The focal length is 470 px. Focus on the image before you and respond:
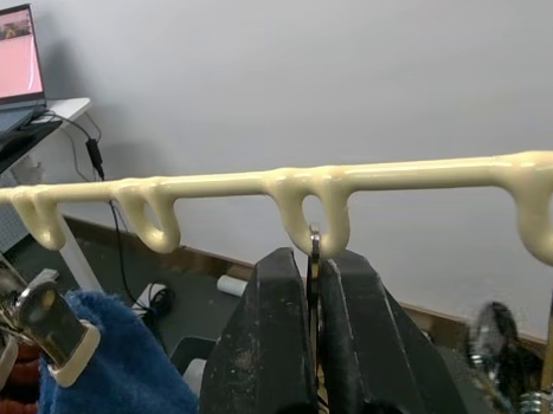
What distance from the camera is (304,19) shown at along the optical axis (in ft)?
2.572

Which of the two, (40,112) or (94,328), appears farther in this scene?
(40,112)

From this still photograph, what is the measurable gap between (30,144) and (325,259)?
0.971 meters

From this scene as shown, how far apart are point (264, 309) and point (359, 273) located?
2.0 cm

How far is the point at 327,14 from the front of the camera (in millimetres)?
763

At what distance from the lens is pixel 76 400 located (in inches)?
5.89

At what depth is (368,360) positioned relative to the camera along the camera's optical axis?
6.5 centimetres

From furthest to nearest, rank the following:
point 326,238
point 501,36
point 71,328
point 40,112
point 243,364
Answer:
point 40,112 > point 501,36 > point 71,328 > point 326,238 > point 243,364

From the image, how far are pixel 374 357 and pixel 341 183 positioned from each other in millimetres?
31

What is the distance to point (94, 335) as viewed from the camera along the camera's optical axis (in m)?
0.154

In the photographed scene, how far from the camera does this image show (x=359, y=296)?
0.077 meters

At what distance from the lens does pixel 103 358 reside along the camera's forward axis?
6.49 inches

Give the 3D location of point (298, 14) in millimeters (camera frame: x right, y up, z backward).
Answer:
(37, 325, -782)

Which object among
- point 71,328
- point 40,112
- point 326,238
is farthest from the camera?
point 40,112

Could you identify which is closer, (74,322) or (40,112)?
(74,322)

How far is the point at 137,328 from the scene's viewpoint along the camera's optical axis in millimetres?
183

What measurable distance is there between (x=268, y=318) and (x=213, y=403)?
1.5cm

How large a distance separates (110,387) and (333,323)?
0.385ft

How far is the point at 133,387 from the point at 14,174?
95.0cm

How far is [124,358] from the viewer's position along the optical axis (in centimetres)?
17.5

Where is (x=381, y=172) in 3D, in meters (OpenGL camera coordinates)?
(0.018, 0.006, -0.079)

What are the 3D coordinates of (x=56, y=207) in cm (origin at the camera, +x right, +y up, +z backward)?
(-5.2, 0.0, -10.8)

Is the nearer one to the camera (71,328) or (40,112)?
(71,328)
